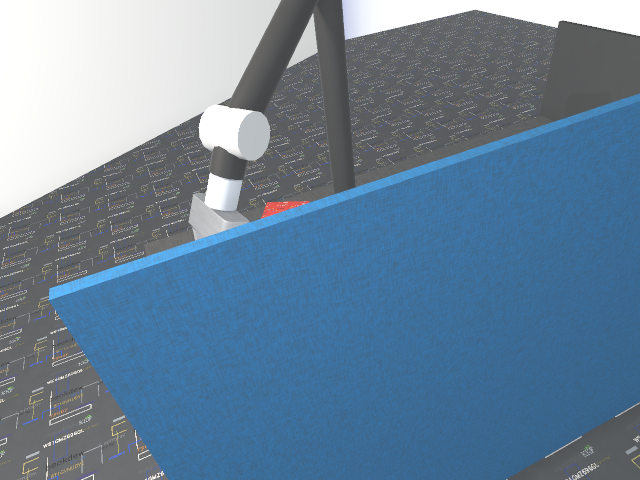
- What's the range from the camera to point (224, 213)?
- approx. 73.7 cm
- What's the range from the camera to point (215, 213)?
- approx. 72.8 cm
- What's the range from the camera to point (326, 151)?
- approx. 333.1 cm
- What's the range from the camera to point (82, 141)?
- approx. 336.8 cm
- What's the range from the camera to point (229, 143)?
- approx. 68.5 cm
